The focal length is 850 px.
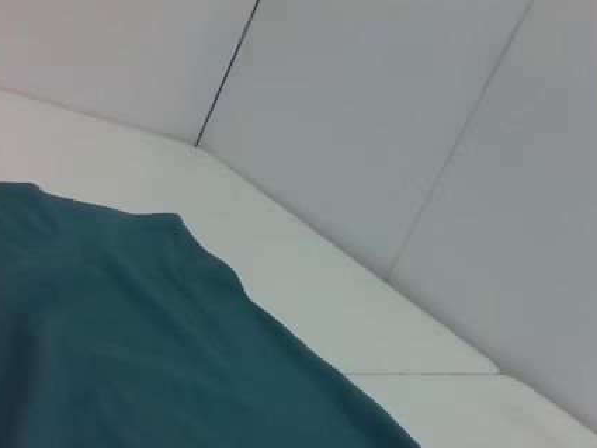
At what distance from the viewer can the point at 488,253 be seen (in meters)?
0.971

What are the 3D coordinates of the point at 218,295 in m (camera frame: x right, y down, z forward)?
(-0.067, 0.060, 0.713)

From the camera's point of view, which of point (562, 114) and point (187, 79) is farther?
point (187, 79)

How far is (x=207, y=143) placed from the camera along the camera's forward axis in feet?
4.203

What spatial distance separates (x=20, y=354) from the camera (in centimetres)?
47.2

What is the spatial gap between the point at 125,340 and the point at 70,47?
0.623 meters

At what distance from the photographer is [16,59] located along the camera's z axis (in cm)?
103.2

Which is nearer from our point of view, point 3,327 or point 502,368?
point 3,327

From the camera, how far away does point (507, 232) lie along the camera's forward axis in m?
0.959

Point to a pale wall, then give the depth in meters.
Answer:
(523, 143), 0.958 meters

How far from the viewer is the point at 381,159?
1078 mm

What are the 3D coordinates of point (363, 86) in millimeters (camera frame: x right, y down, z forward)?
(83, -176, 1110)

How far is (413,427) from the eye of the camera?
25.53 inches

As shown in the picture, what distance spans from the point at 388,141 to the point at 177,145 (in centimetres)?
32.4

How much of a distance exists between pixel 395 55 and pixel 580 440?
0.516 meters

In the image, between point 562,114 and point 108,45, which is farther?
point 108,45

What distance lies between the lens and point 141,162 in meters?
1.030

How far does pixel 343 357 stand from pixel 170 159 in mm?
489
